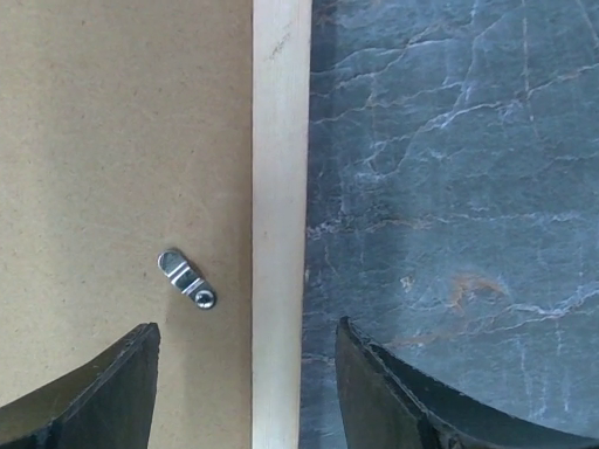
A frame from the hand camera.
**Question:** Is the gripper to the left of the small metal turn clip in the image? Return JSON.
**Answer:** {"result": false}

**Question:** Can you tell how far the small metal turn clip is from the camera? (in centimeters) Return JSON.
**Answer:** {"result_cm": 16.7}

